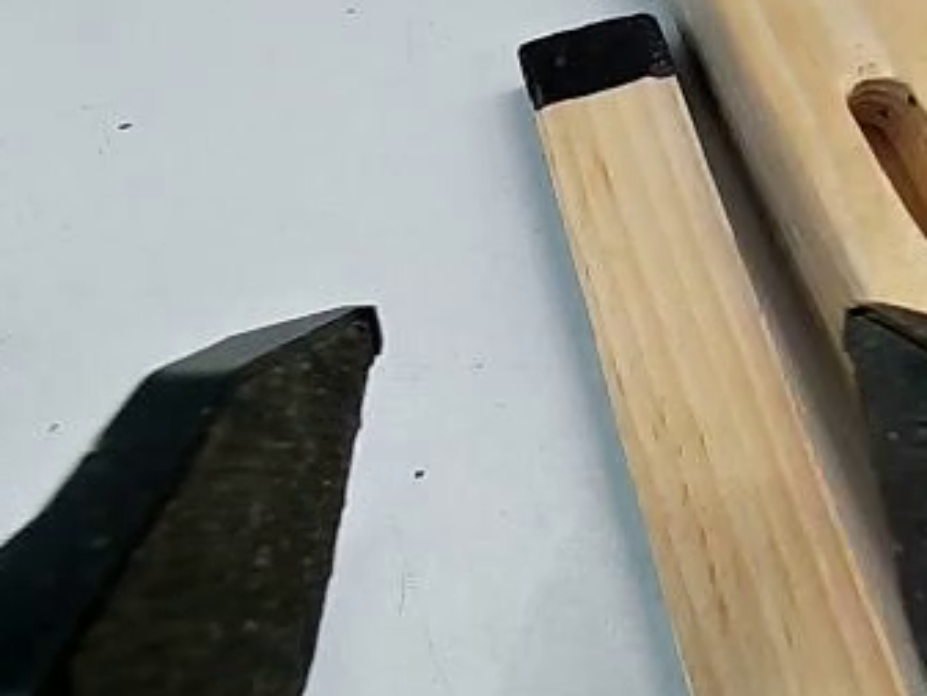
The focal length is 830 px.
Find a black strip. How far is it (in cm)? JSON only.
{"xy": [612, 53], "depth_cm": 14.5}
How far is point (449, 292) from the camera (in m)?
0.148
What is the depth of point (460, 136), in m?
0.165
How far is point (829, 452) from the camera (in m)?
0.126
